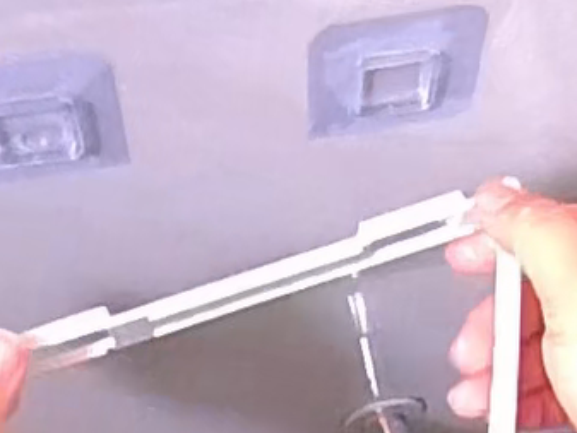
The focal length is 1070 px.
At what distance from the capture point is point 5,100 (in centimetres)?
31.9

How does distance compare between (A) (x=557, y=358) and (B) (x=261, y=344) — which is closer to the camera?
(A) (x=557, y=358)

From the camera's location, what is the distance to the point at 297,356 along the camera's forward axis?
777mm

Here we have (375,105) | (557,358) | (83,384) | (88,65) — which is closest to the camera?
(557,358)

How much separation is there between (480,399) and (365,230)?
0.065m

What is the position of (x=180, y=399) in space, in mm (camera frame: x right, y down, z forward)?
(-76, 130, 767)

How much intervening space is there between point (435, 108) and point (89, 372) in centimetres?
45.3

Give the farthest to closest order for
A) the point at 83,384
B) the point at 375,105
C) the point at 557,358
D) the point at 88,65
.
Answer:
the point at 83,384 > the point at 375,105 > the point at 88,65 > the point at 557,358

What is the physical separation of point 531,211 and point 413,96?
2.52 inches

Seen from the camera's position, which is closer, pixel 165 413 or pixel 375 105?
pixel 375 105

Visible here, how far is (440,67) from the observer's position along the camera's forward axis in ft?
1.130

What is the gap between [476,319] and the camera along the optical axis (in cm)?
34.2

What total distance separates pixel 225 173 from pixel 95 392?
37.3 cm

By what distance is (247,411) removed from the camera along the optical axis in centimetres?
77.6

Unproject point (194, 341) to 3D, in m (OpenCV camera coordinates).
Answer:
(-0.067, 0.089, 0.769)

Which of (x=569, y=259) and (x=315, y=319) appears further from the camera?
(x=315, y=319)

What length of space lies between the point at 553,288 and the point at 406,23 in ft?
0.303

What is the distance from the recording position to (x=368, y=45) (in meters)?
0.325

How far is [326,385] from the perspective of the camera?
77.9 cm

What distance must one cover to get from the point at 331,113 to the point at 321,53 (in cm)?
2.9

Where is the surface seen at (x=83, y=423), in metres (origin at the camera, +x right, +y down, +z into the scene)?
(-0.140, 0.141, 0.745)

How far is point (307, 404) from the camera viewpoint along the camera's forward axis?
780 millimetres

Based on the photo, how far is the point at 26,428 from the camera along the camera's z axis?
72.6cm
